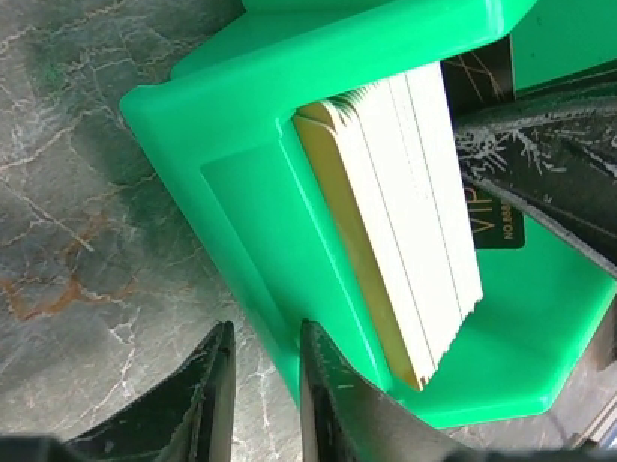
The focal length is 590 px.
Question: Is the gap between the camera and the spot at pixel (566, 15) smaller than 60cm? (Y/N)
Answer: Y

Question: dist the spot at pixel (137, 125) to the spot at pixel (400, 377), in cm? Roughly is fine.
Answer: Best guess: 10cm.

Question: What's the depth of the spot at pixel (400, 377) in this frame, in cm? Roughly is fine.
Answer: Maybe 16cm.

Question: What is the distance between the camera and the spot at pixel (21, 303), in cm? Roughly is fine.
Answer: Its depth is about 13cm.

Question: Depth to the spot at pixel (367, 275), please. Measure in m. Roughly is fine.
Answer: 0.13m from the camera.

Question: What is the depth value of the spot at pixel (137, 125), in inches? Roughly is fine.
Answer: I'd say 4in.

